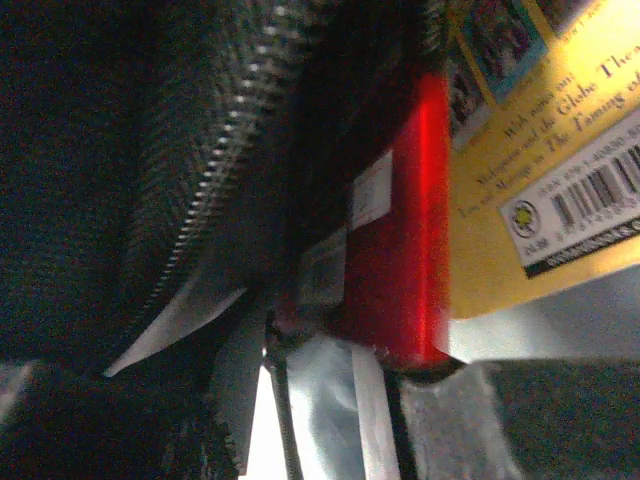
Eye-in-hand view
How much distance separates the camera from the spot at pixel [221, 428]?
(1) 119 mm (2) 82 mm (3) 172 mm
(2) 82 mm
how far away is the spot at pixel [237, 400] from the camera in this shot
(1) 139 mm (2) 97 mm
(2) 97 mm
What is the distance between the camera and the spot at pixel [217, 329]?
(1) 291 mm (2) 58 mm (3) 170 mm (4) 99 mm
(4) 99 mm
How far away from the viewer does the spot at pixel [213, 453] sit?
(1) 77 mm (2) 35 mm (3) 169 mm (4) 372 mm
(1) 77 mm
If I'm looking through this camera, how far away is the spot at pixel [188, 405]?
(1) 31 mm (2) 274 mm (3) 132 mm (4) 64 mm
(4) 64 mm
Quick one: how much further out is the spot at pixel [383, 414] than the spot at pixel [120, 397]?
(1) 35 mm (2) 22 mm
(2) 22 mm
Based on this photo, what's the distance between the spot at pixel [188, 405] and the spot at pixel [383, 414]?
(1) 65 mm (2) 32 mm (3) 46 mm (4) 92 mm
(2) 32 mm
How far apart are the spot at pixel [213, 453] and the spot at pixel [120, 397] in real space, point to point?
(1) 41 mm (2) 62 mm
(1) 41 mm
